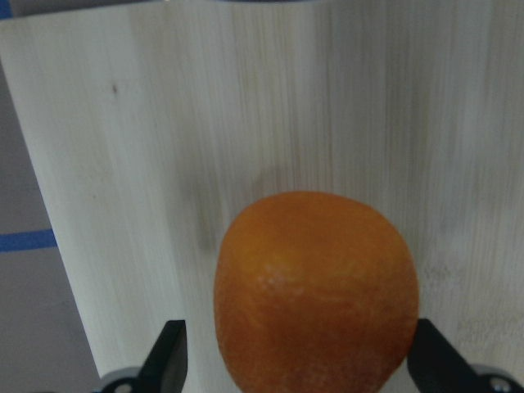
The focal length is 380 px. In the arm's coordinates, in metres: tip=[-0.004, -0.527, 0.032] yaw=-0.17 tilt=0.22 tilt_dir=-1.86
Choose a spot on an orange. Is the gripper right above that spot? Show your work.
Orange: pixel (317, 288)
Going straight down, the gripper lands at: (291, 296)
Gap right in the image ≈ 0.006 m
Gap up in the image ≈ 0.045 m
Image right, in the arm's axes = (cos(yaw), sin(yaw)) = (cos(-0.17), sin(-0.17)) = (0.986, -0.169)
Image up, in the arm's axes = (-sin(yaw), cos(yaw)) = (0.169, 0.986)
Move = gap right × image right + gap up × image up = 0.006 × (0.986, -0.169) + 0.045 × (0.169, 0.986) = (0.014, 0.043) m
Goal = tip + move = (-0.004, -0.527) + (0.014, 0.043) = (0.010, -0.484) m
Distance to move = √(0.014² + 0.043²) = 0.045 m
Lined up (within 0.02 m)? 0.045 ≥ 0.02, so no
